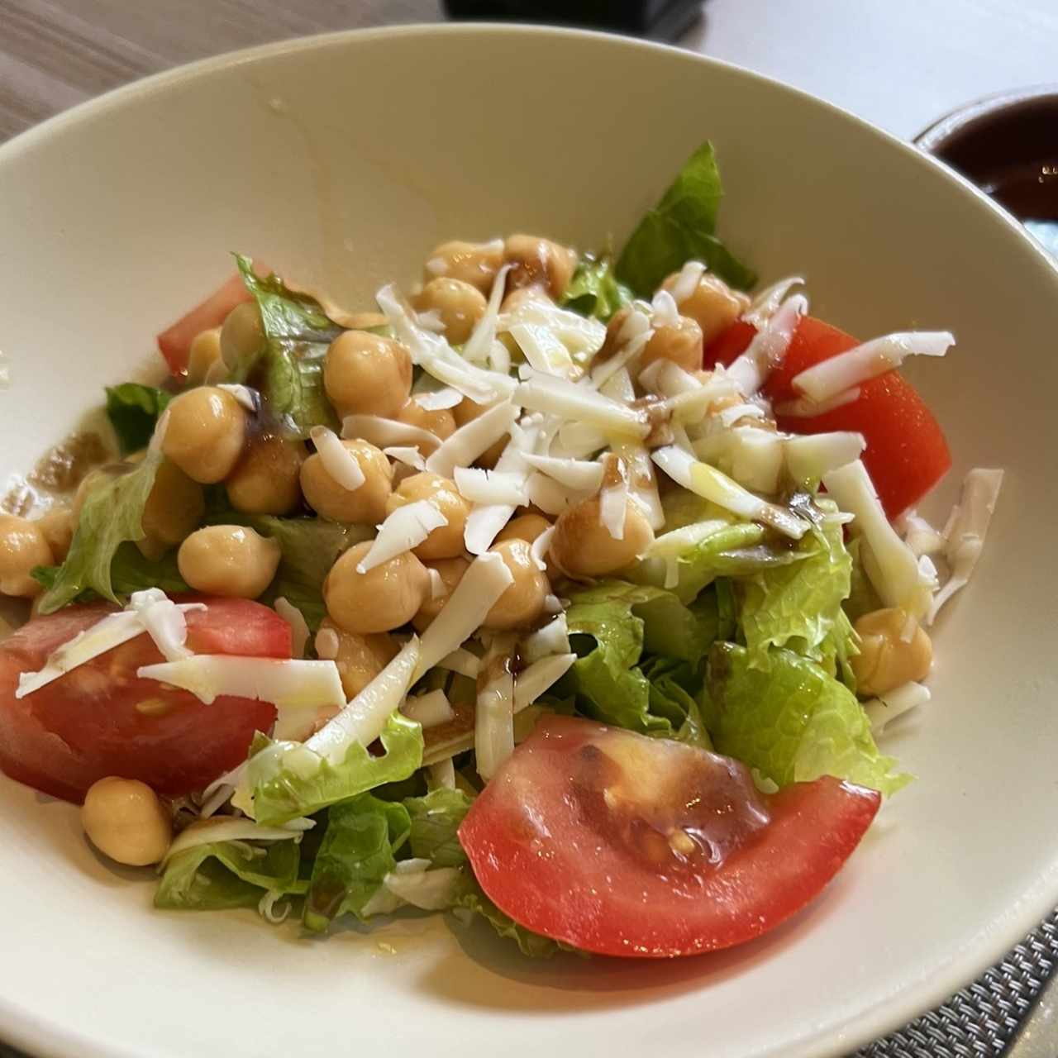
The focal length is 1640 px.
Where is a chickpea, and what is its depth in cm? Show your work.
Location: (169, 511)
Edge pixels: (154, 561), (183, 472)
Span in the image = √((183 - 154)² + (561 - 472)²) = 94 px
Physical span ≈ 1.4 cm
Depth = focal length × physical span / span in the image = 1640 × 1.4 / 94 = 24.4 cm
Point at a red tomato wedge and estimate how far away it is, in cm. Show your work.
Location: (653, 843)
Edge pixels: (459, 831), (850, 853)
Span in the image = √((850 - 459)² + (853 - 831)²) = 392 px
Physical span ≈ 5.4 cm
Depth = focal length × physical span / span in the image = 1640 × 5.4 / 392 = 22.6 cm
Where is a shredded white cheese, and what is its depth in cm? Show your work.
Location: (108, 639)
Edge pixels: (15, 692), (201, 603)
Span in the image = √((201 - 15)² + (692 - 603)²) = 206 px
Physical span ≈ 2.9 cm
Depth = focal length × physical span / span in the image = 1640 × 2.9 / 206 = 23.1 cm
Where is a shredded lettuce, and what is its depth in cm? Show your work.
Location: (792, 722)
Edge pixels: (709, 675), (906, 783)
Span in the image = √((906 - 709)² + (783 - 675)²) = 225 px
Physical span ≈ 3.3 cm
Depth = focal length × physical span / span in the image = 1640 × 3.3 / 225 = 24.1 cm
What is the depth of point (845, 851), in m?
0.222
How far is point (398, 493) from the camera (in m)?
0.248
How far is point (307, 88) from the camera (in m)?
0.301
